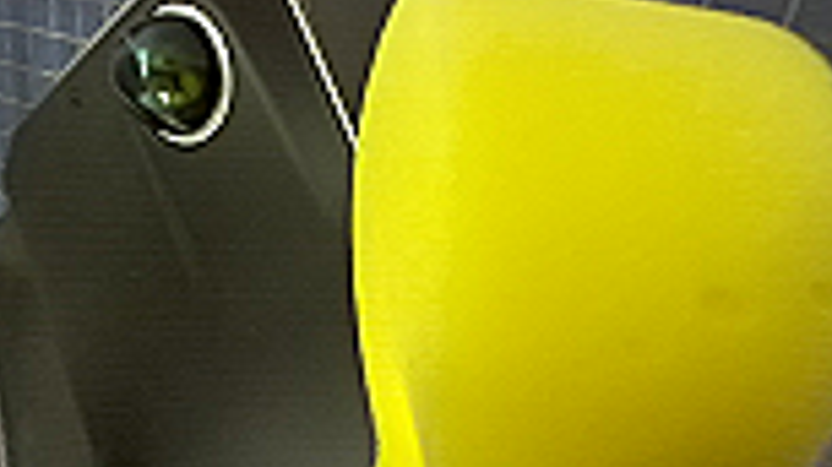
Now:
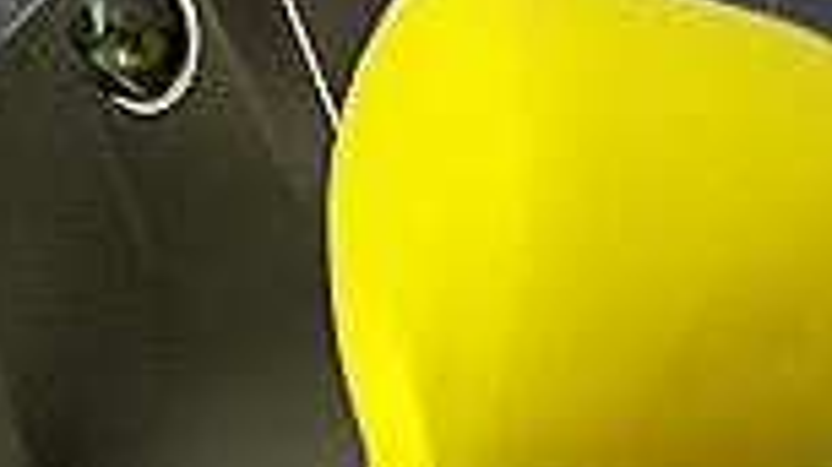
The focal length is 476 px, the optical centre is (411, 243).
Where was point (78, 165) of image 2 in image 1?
[130, 191]
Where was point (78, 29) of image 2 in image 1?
[126, 74]
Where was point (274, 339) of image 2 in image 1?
[306, 344]
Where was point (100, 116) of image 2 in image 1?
[147, 149]
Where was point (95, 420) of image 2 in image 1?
[151, 418]
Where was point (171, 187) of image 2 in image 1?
[211, 210]
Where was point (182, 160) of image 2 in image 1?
[220, 185]
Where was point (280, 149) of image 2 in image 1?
[305, 174]
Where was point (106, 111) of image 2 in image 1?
[151, 144]
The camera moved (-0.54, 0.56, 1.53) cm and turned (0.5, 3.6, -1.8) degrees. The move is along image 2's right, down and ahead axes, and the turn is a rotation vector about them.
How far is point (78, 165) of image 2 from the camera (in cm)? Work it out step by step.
Match in image 1: (130, 191)
Lens distortion: small
With the camera's turn undone = (130, 191) rotated by (-0.5, -3.6, 1.8) degrees = (90, 184)
Disparity in y = 184 - 165 = 19 px
Pixels from centre = 184 - 243 = -59 px
Depth = (focal length * move down - pixels from centre * move ahead) / disparity = (476 * 0.56 - (-59) * 1.53) / 19 = (266.56 - (-90.27)) / 19 = 356.83 / 19 = 18.8 cm
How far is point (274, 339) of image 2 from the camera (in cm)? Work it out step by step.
Match in image 1: (306, 344)
Lens distortion: small
With the camera's turn undone = (306, 344) rotated by (-0.5, -3.6, 1.8) degrees = (271, 346)
Disparity in y = 346 - 339 = 7 px, too small to triangulate
Estimated depth ~ 16.4 cm
